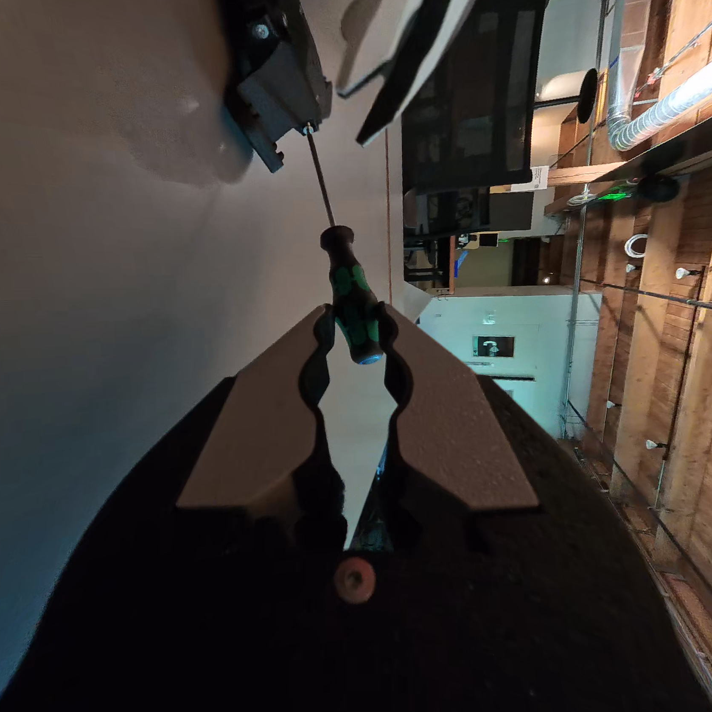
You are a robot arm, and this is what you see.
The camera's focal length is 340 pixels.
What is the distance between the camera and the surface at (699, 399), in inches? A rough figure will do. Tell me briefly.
From where the picture was taken, the surface at (699, 399) is about 141 inches away.
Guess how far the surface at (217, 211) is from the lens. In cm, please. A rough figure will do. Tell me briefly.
In this image, the depth of the surface at (217, 211) is roughly 16 centimetres.
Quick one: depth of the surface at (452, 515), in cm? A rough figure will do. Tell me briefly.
The camera sees the surface at (452, 515) at a depth of 6 centimetres.
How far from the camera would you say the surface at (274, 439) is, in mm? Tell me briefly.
The depth of the surface at (274, 439) is 77 millimetres.
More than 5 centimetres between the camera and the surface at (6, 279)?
yes
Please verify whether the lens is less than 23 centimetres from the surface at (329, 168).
no
